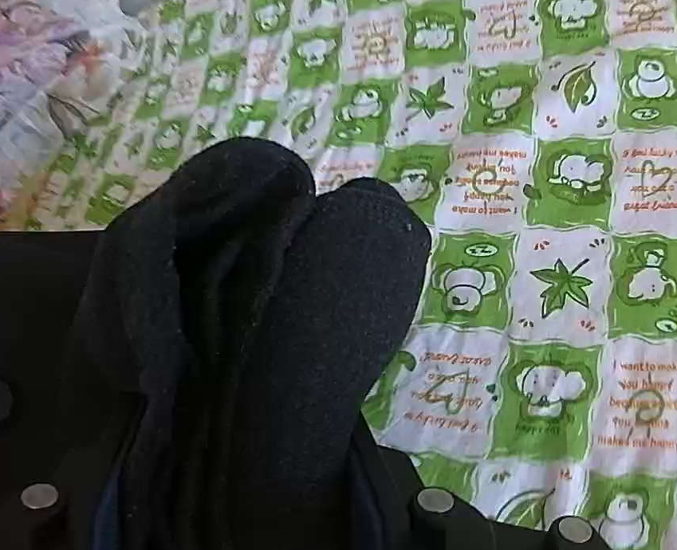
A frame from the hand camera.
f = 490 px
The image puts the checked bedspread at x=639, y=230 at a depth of 18.2 centimeters.
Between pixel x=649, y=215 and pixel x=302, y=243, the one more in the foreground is pixel x=302, y=243.
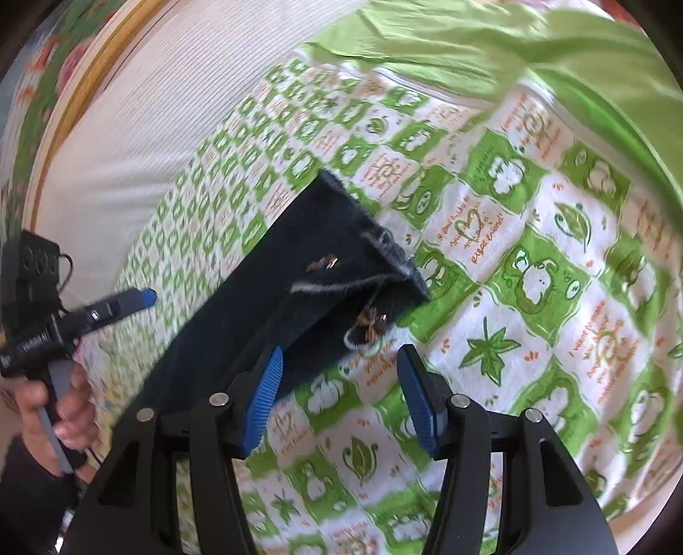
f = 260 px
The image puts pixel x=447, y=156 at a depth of 14.6 centimeters.
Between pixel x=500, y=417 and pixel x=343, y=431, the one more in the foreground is pixel x=500, y=417.
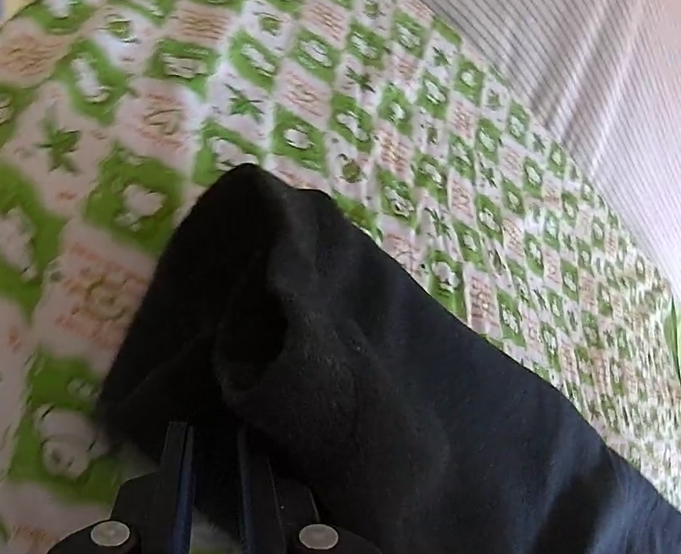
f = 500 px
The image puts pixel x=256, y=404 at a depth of 10.6 centimeters.
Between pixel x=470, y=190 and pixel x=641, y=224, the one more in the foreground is pixel x=470, y=190.
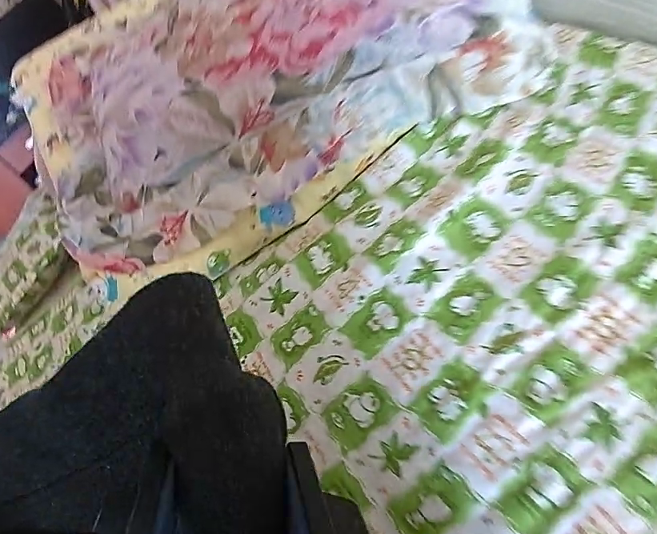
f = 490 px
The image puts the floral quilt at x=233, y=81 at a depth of 36.7 centimeters.
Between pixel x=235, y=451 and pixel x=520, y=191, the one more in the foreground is pixel x=235, y=451.
